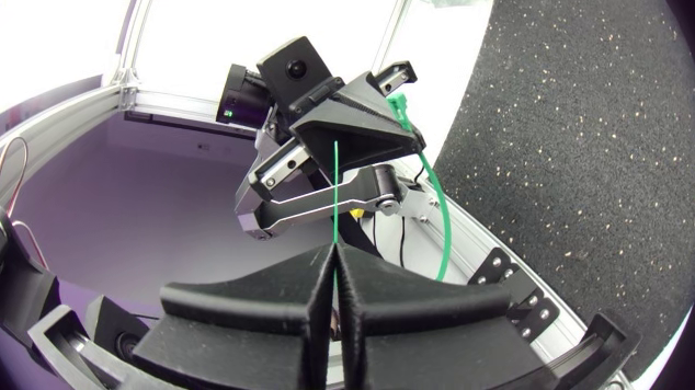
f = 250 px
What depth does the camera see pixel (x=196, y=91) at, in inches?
21.4
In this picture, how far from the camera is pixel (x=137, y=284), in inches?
41.1
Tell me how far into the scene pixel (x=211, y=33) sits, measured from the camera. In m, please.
0.495
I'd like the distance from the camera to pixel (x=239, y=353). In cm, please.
3.5
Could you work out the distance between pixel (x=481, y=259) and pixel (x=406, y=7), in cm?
75.0
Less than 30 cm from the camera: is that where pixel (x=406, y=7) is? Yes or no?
no
